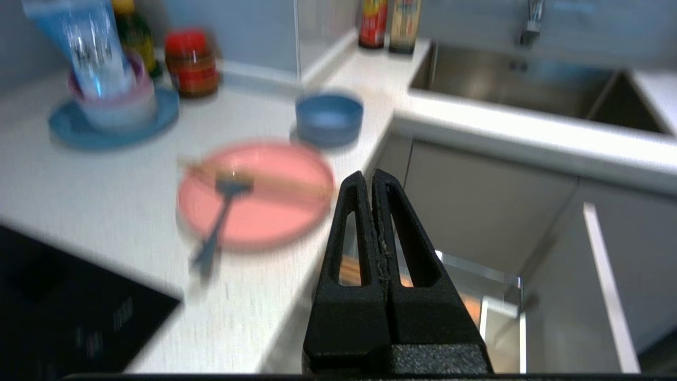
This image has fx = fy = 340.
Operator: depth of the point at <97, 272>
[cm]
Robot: 35.6cm
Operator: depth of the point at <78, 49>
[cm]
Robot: 47.0cm
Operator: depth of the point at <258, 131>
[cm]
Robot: 58.3cm
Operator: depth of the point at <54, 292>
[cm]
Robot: 33.9cm
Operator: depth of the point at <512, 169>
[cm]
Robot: 66.3cm
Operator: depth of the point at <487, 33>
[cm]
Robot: 100.4cm
